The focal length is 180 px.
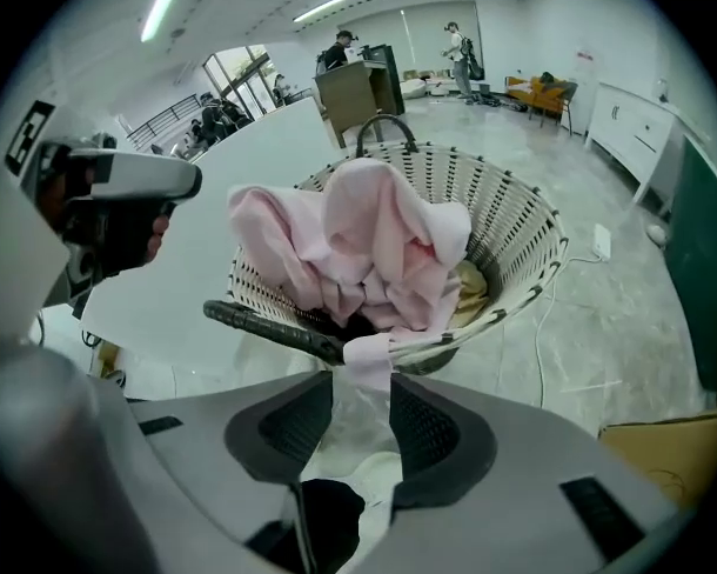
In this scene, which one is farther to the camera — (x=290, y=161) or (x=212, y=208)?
(x=290, y=161)

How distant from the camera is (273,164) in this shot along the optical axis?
2.127 ft

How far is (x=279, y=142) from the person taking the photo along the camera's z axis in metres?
0.641

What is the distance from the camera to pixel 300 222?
0.741ft

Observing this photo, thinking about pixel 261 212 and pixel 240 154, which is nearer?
pixel 261 212

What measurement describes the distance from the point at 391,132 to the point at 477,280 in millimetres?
2045

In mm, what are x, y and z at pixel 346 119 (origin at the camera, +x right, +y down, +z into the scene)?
(-119, -1532, 1267)

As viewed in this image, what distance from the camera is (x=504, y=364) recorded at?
0.381 metres

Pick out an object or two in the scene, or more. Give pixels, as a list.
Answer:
- black handle [276, 328]

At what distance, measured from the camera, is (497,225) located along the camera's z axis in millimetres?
221

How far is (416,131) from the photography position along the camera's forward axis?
138.1 cm

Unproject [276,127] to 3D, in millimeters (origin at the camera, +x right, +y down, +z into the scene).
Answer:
(-371, -717, 601)

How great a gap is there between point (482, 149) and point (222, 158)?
5.070ft

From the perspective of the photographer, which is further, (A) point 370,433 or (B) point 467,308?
(A) point 370,433

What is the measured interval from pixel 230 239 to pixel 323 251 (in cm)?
54.7

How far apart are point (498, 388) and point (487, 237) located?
1.311 feet

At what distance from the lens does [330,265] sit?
0.830 ft

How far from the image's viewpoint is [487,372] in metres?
0.391
